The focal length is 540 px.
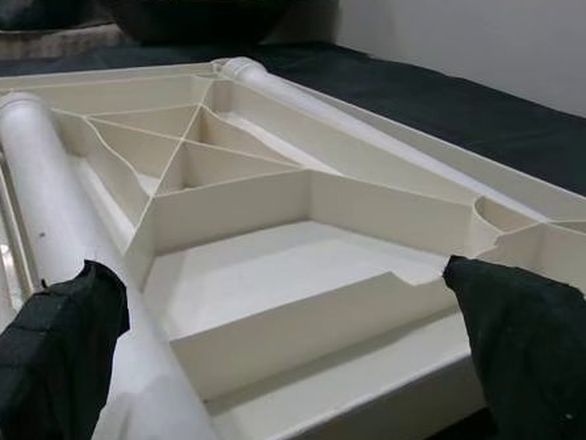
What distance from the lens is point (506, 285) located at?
9.1 centimetres

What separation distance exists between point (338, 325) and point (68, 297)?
13.5cm

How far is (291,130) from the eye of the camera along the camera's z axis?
0.463 m

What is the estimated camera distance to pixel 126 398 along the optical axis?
0.125 metres

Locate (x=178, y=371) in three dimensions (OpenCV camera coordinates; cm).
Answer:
(-3.0, 3.9, 13.8)

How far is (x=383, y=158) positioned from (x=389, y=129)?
5.7cm

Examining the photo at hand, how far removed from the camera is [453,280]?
109 mm

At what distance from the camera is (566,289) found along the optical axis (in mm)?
84

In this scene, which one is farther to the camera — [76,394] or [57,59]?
[57,59]

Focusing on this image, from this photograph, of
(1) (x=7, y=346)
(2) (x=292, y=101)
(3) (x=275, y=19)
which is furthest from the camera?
(3) (x=275, y=19)

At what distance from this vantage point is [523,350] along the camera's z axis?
0.084 meters

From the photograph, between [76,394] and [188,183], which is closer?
[76,394]

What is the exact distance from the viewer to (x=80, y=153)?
15.45 inches

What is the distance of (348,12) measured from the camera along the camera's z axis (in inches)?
36.84

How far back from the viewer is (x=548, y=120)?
615 mm

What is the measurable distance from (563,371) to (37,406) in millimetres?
70

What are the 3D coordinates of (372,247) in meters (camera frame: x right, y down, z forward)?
(0.045, 0.016, 0.309)

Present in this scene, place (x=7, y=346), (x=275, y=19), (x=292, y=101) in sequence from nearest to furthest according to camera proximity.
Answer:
(x=7, y=346)
(x=292, y=101)
(x=275, y=19)

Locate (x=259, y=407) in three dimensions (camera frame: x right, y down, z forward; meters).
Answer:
(-0.012, 0.064, 0.183)

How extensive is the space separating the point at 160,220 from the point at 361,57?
26.22 inches

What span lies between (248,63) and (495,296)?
1.734 feet

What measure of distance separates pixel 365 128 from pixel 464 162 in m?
0.086

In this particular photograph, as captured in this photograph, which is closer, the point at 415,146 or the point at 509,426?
the point at 509,426
